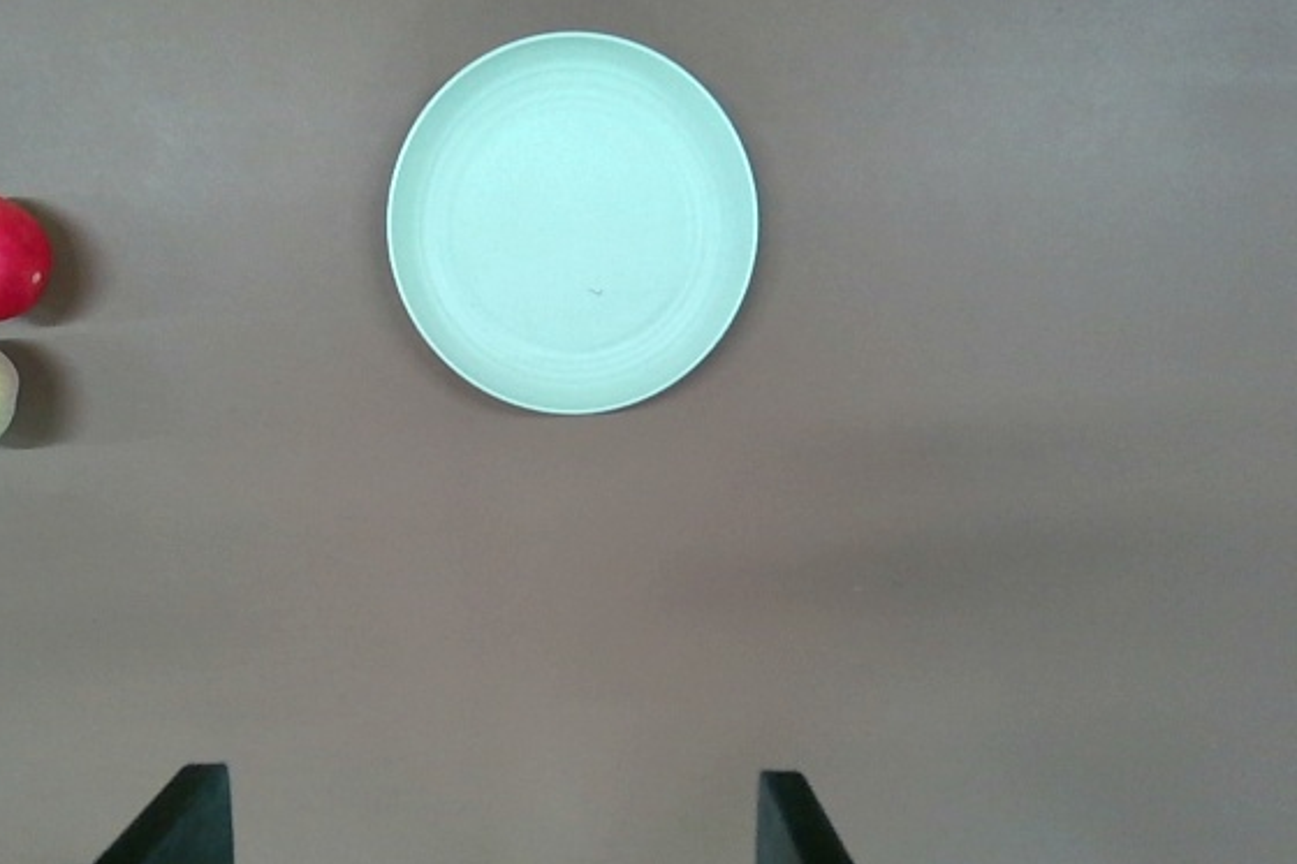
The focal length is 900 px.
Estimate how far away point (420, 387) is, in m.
0.59
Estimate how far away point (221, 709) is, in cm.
64.3
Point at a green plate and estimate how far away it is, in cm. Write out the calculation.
Location: (573, 223)
Edge pixels: (572, 33), (572, 415)
Size in pixels = 415 − 33 = 382 px
Physical size ≈ 22.9 cm
Distance from the camera = focal length × physical size / size in pixels = 900 × 22.9 / 382 = 54.0 cm
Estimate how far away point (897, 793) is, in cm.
65.9
